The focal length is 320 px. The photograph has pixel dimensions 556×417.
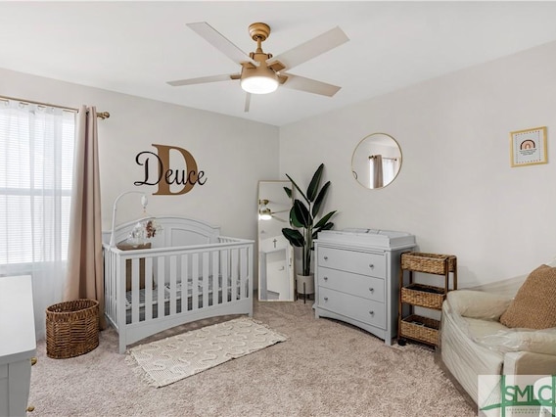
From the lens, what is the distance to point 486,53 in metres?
2.47

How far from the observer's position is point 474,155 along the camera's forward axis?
271cm

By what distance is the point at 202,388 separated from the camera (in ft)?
6.67

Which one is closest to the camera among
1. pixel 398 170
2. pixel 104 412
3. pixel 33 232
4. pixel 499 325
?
pixel 104 412

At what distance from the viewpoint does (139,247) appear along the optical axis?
10.0 ft

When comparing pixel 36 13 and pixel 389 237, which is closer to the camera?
pixel 36 13

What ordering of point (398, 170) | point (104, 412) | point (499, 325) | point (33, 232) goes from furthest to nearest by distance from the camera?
point (398, 170) → point (33, 232) → point (499, 325) → point (104, 412)

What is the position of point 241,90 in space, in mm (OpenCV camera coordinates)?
(-368, -1172, 3150)

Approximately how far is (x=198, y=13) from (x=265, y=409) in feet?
7.69

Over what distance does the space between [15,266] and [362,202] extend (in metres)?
3.32

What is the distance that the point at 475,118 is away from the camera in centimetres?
269

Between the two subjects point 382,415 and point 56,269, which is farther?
point 56,269

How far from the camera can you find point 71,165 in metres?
2.84

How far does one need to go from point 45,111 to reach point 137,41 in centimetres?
121

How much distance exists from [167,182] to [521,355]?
321 centimetres

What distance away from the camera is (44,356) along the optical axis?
2.36m

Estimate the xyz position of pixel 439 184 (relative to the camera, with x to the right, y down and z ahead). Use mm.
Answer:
(1446, -216, 2929)

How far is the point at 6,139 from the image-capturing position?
252 centimetres

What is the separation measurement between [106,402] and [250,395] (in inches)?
33.7

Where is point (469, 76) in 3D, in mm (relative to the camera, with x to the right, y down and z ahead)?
(1586, -1095, 2714)

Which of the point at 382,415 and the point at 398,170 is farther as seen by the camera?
the point at 398,170

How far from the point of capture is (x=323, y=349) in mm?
2611

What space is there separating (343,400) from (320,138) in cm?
288
